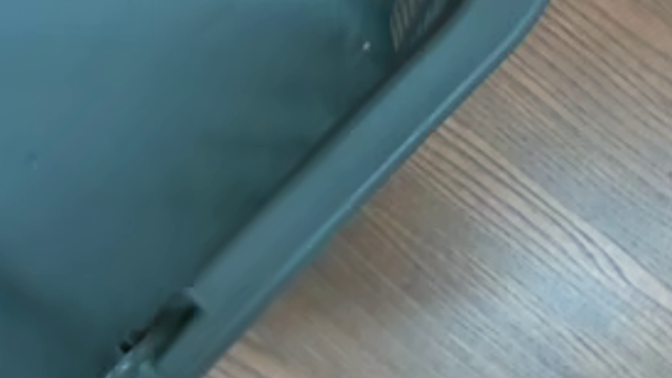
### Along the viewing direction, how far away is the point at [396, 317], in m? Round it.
0.45 meters

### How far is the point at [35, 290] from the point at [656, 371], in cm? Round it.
34 centimeters

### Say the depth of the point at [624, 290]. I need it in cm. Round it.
44 centimeters

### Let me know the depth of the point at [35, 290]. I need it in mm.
467 millimeters

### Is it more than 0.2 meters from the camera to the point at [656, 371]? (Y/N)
Y

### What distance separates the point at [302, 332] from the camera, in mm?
458 millimeters

